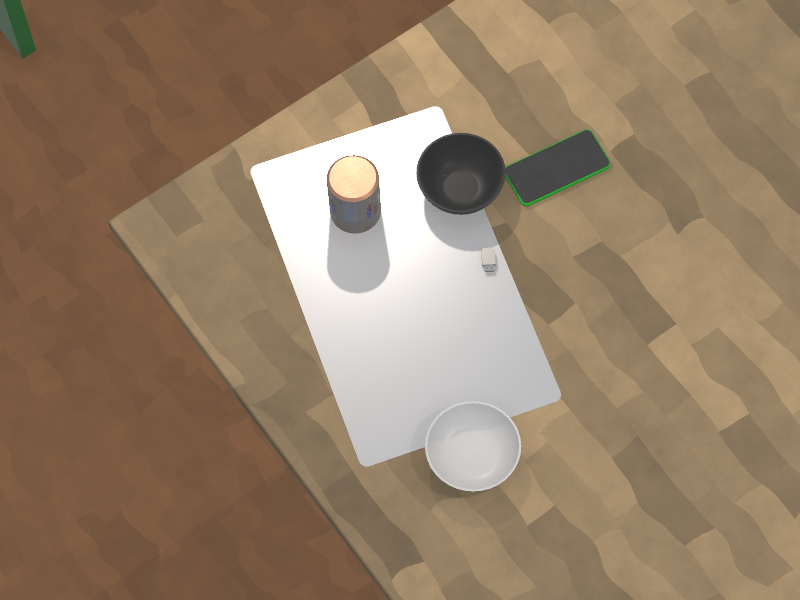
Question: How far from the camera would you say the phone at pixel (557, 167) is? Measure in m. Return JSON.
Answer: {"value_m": 3.49}

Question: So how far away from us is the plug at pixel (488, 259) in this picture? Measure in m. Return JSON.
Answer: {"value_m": 3.43}

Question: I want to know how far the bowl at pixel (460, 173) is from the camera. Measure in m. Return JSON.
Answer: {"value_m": 3.50}

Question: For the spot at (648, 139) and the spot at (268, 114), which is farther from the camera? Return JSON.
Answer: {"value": "spot at (268, 114)"}

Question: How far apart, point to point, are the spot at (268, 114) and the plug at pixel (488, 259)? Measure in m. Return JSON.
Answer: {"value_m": 1.23}

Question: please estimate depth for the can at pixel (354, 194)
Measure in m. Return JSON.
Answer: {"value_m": 3.37}

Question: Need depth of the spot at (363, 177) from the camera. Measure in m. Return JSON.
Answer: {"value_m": 3.38}

